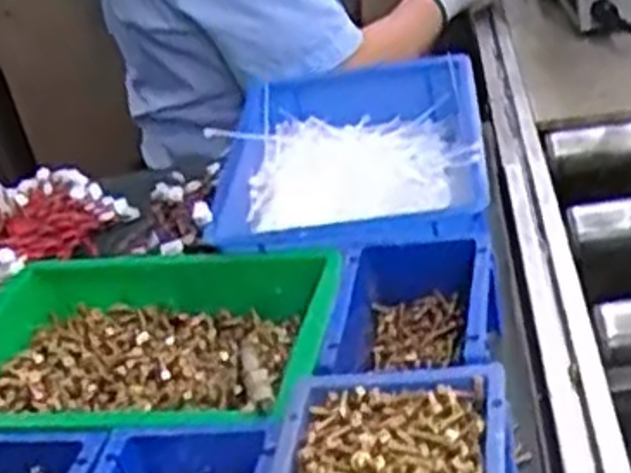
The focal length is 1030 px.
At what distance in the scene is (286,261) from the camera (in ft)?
2.39

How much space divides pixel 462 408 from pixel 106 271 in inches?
12.41

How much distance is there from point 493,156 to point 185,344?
369mm

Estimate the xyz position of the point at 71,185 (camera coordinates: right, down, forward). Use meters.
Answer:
(-0.221, -0.047, 0.983)

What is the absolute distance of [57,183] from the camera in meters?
0.98

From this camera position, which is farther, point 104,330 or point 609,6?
point 609,6

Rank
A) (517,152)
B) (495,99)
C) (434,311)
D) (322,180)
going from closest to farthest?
1. (434,311)
2. (322,180)
3. (517,152)
4. (495,99)

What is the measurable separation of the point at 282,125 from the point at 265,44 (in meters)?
0.18

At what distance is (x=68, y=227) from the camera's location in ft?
3.13

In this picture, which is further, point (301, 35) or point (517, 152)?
point (301, 35)

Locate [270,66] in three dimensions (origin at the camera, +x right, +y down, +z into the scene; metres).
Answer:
(-0.048, -0.186, 1.142)

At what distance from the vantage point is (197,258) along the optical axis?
29.68 inches

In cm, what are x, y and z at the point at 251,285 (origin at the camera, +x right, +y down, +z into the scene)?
(-4.4, 3.5, 74.4)

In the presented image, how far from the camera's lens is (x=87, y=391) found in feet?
2.35

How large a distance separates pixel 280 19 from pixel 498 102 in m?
0.25

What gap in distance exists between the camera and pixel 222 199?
823 mm

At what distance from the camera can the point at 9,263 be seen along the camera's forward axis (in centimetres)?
87.5

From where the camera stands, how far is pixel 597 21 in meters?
1.15

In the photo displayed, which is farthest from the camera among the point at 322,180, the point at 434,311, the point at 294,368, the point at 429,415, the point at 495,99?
the point at 495,99

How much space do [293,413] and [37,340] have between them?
0.27m

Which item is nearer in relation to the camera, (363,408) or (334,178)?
(363,408)

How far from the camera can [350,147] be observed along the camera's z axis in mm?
915

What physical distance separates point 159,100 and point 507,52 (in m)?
0.40
